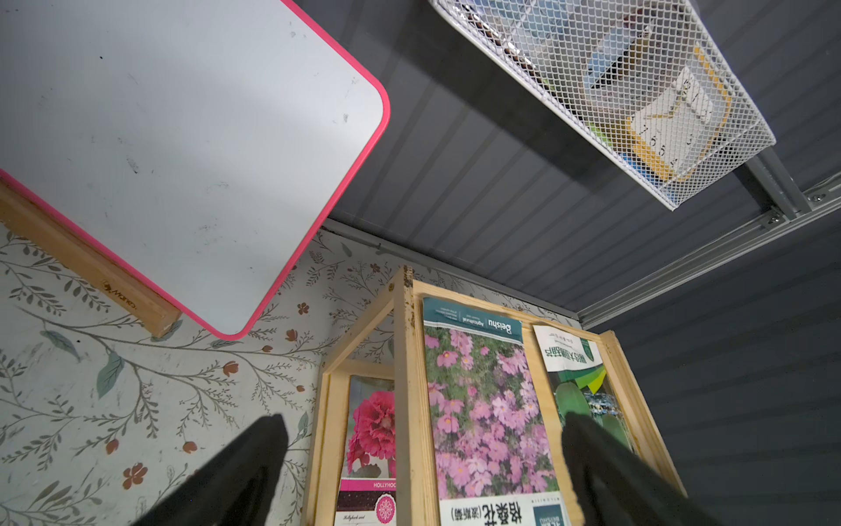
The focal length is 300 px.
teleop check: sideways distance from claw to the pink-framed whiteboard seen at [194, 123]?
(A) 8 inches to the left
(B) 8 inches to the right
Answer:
A
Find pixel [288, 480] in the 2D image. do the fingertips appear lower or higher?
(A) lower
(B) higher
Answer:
B
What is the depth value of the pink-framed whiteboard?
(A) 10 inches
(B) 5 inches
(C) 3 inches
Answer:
A
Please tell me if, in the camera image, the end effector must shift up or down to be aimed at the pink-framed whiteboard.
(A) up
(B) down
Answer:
A
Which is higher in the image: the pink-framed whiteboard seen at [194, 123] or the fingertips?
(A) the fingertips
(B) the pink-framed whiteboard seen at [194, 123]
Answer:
B
